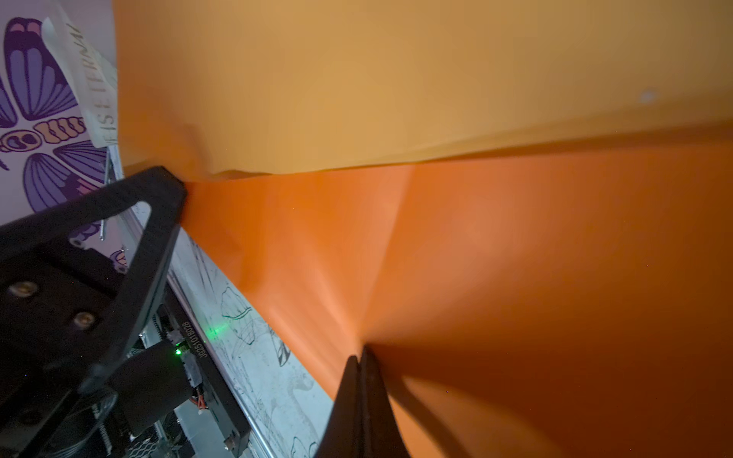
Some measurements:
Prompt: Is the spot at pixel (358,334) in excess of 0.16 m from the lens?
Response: No.

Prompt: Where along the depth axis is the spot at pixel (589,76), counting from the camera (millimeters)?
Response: I'd estimate 39 mm.

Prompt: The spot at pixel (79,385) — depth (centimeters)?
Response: That's 10.3 cm.

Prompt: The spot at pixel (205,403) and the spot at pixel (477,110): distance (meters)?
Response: They're about 0.343 m apart.

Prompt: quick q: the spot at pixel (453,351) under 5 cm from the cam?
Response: No.

